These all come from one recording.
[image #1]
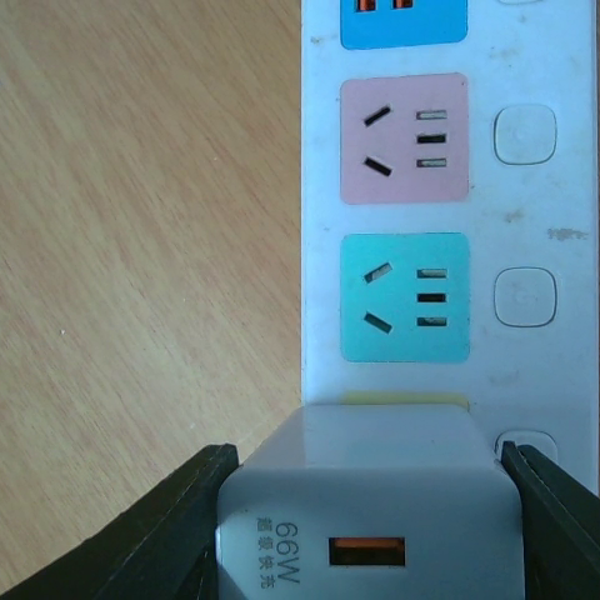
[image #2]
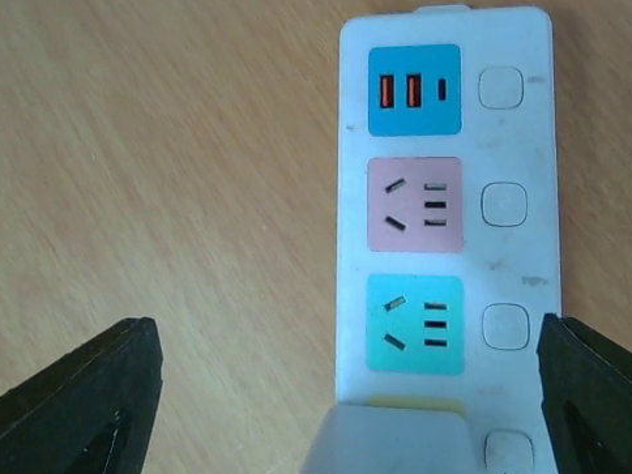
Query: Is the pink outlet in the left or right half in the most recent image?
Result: Right
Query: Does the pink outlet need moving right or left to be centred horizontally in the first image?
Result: Left
